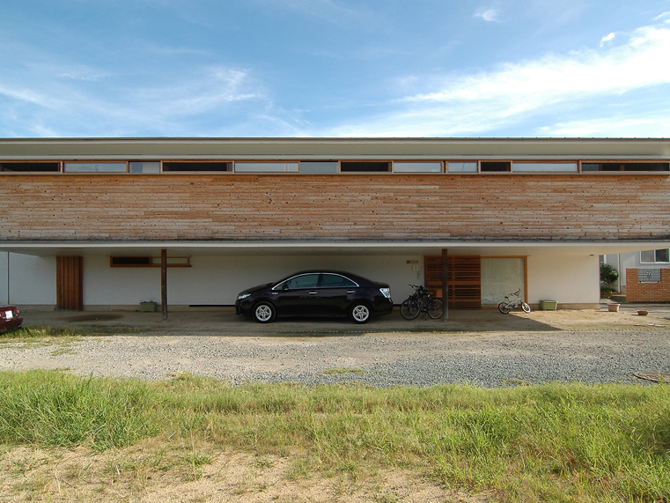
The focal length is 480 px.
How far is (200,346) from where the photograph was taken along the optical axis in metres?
9.95

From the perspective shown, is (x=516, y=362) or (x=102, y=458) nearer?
(x=102, y=458)

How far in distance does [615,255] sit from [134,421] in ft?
81.5

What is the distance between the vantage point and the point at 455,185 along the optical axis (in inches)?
539

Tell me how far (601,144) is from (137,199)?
43.1ft

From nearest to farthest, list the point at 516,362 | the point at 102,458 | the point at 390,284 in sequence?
the point at 102,458, the point at 516,362, the point at 390,284

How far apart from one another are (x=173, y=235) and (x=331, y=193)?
4668 mm

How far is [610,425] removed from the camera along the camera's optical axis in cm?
439

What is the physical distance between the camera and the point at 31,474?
141 inches

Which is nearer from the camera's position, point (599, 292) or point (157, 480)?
point (157, 480)

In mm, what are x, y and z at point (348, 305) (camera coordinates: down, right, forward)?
(1493, 360, 13243)

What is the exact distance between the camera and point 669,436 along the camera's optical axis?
165 inches

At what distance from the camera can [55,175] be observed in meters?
13.5

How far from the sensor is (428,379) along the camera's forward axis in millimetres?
6929

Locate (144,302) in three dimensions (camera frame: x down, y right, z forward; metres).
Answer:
(1.75, -6.54, 16.16)

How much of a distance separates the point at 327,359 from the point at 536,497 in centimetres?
550

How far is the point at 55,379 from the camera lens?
19.7 feet

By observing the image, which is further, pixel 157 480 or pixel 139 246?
pixel 139 246

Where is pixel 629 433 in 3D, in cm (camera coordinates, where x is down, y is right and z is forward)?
(159, 258, 424)

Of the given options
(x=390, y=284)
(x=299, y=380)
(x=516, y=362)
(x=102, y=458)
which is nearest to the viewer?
(x=102, y=458)

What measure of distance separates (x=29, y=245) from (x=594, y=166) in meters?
16.1

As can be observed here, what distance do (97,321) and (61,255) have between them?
3.63m

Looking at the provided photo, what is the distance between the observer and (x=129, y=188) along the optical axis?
1355 cm
